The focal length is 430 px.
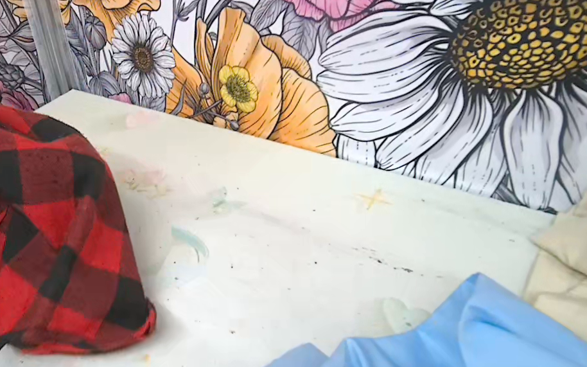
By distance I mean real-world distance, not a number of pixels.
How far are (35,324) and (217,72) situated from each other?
0.403 meters

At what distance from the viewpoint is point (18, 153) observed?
276 mm

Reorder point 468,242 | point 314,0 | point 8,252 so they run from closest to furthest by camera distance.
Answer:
point 8,252 → point 468,242 → point 314,0

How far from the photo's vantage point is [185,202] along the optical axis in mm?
456

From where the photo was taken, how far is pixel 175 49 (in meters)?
0.595

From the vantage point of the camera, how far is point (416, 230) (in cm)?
43.9

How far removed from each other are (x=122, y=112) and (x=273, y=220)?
0.328m

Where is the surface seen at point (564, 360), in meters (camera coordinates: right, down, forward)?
(0.131, 0.086, 0.271)

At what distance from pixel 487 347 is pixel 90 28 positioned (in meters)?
0.652

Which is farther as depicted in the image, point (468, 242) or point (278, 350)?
point (468, 242)

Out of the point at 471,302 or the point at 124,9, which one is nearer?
the point at 471,302

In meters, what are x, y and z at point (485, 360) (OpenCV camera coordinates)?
(0.096, 0.090, 0.270)

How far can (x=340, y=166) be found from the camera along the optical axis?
1.693 ft

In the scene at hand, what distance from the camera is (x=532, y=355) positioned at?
0.270 m

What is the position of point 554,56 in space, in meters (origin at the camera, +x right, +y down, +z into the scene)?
(0.193, -0.092, 0.432)

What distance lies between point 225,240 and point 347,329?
131 mm

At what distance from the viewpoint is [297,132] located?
1.878 ft

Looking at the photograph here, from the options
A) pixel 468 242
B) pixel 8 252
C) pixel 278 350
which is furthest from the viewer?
pixel 468 242

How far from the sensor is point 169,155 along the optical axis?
529 millimetres

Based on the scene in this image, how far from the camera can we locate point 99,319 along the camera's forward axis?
0.943 feet

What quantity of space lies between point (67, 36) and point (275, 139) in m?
0.413

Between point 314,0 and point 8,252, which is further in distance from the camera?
point 314,0

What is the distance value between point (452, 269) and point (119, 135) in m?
0.415
